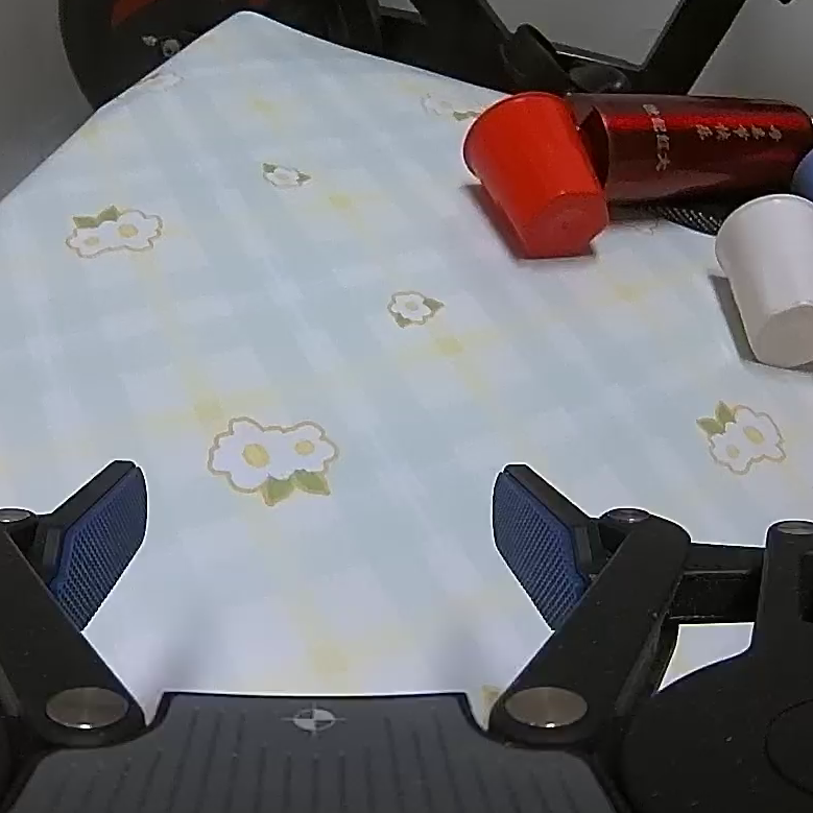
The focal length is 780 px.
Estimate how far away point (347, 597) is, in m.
0.231
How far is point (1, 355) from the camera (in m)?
0.290
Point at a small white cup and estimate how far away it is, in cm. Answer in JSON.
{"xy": [774, 244], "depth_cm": 32.0}
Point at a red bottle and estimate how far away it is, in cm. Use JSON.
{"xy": [646, 145], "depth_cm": 37.2}
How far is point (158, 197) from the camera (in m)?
0.376
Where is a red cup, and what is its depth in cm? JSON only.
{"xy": [525, 150], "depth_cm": 35.7}
